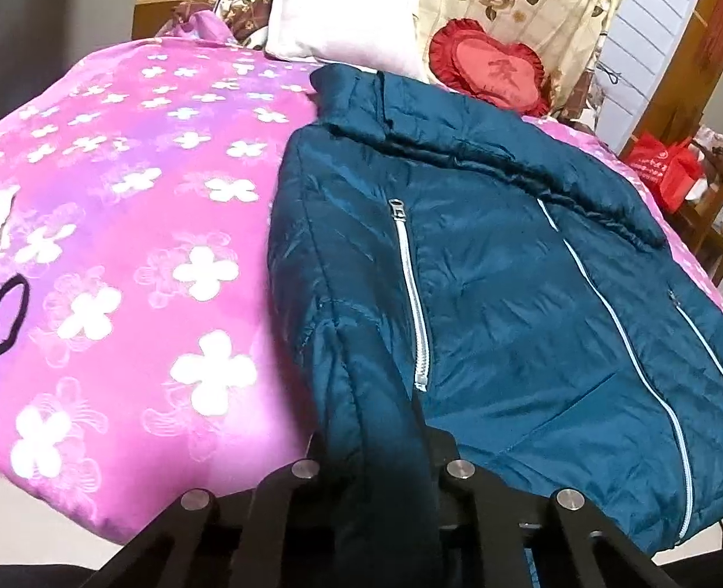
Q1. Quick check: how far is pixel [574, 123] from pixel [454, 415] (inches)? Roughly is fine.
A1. approx 53 in

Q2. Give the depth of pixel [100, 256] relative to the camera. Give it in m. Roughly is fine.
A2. About 0.18 m.

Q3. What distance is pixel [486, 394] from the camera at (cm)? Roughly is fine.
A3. It's about 16 cm away.

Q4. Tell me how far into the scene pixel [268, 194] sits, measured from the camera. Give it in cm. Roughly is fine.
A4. Approximately 27 cm.

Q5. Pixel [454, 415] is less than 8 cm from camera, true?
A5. Nope

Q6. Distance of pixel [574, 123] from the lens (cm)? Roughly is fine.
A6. Its depth is about 104 cm.

